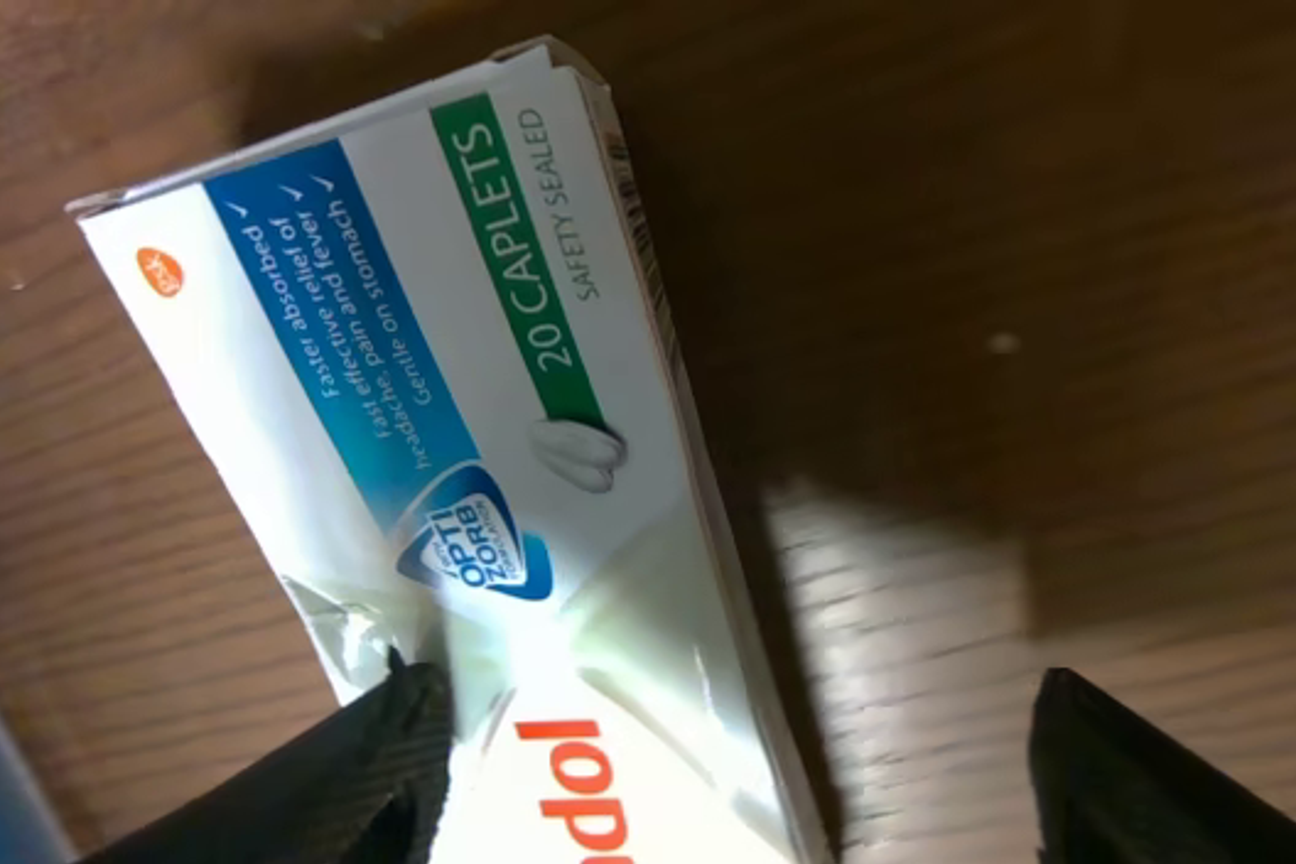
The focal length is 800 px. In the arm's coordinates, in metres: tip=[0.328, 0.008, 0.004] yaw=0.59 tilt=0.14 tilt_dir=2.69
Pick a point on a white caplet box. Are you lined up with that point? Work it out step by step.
White caplet box: at (452, 420)
Where the gripper would land: (739, 716)
Error right in the image ≈ -0.031 m
Error up in the image ≈ 0.038 m
Image right, in the arm's axes = (cos(yaw), sin(yaw)) = (cos(0.59), sin(0.59)) = (0.831, 0.556)
Image up, in the arm's axes = (-sin(yaw), cos(yaw)) = (-0.556, 0.831)
Move = error right × image right + error up × image up = -0.031 × (0.831, 0.556) + 0.038 × (-0.556, 0.831) = (-0.047, 0.014) m
New position = tip + move = (0.328, 0.008) + (-0.047, 0.014) = (0.281, 0.022) m
Length of the move = √((-0.047)² + 0.014²) = 0.049 m
Lined up (within 0.02 m)? 0.049 ≥ 0.02, so no
